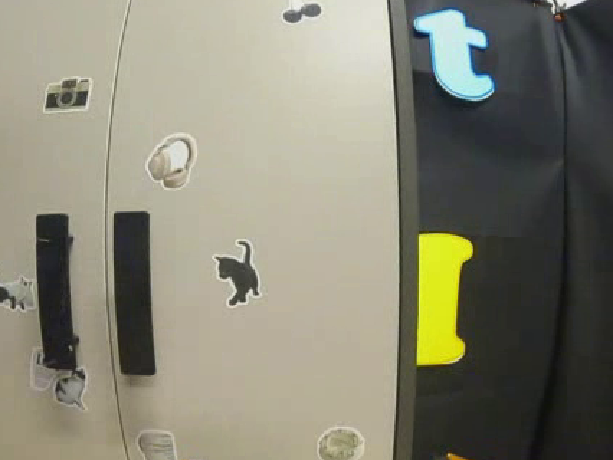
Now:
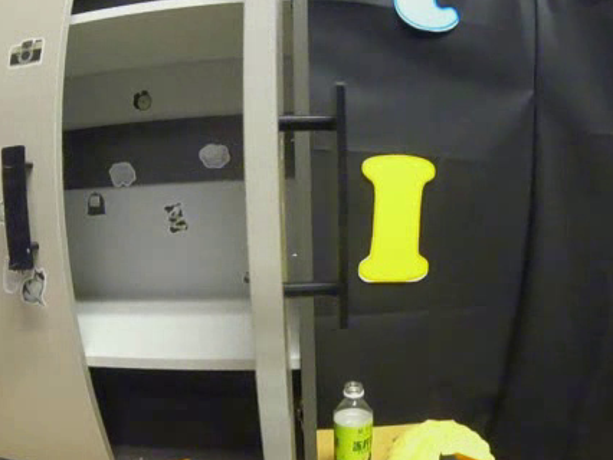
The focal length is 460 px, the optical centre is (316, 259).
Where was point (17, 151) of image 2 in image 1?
[58, 219]
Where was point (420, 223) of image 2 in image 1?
[458, 303]
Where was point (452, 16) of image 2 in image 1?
[488, 84]
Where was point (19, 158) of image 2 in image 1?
[59, 228]
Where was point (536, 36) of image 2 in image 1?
[567, 105]
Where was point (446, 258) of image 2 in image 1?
[483, 337]
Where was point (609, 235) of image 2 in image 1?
out of view
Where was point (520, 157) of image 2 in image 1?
[553, 229]
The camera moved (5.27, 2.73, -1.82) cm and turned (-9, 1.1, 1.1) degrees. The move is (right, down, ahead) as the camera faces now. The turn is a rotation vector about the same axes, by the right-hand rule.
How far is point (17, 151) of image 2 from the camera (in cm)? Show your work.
In image 1: (58, 219)
Lens distortion: too large to triangulate
Depth ≈ 37.4 cm
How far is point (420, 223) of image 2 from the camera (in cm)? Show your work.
In image 1: (458, 303)
Lens distortion: too large to triangulate
Depth ≈ 92.1 cm
